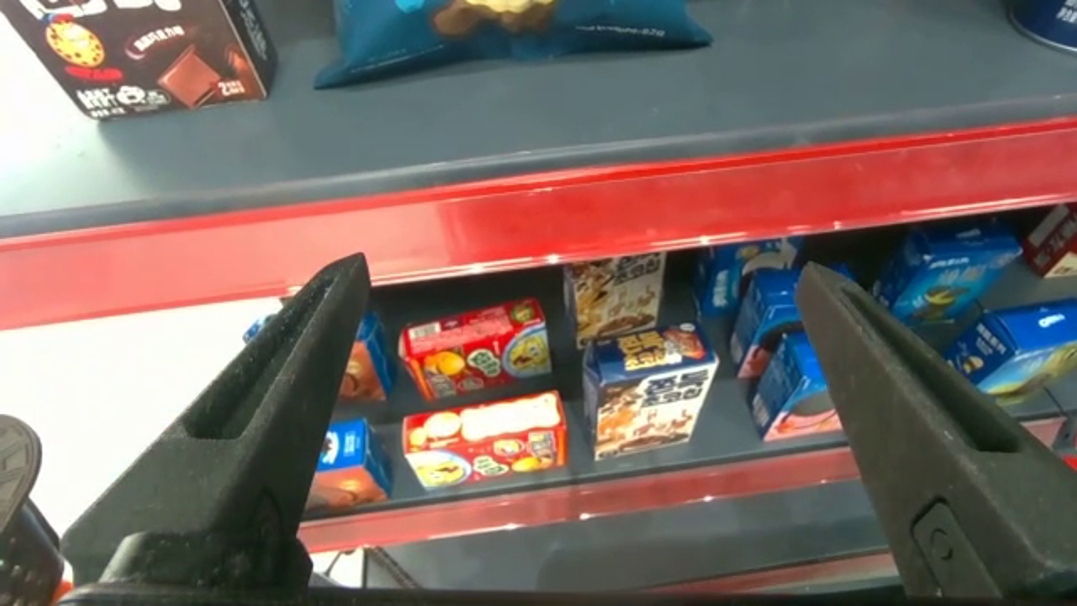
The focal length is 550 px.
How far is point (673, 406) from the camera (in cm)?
52.7
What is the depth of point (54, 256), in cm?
24.3
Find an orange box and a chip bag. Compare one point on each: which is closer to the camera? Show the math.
Orange box: at (492, 440), depth ~ 52.7 cm
Chip bag: at (401, 36), depth ~ 25.6 cm
Compare the depths: 25.6 < 52.7
Answer: chip bag
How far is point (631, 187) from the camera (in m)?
0.245
